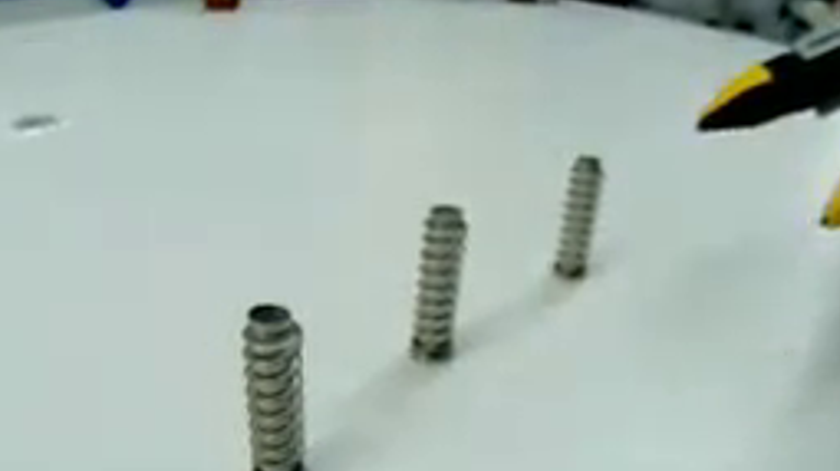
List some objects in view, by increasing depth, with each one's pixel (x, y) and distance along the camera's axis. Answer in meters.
metal spring: [443, 238]; 0.234 m
metal spring: [584, 189]; 0.308 m

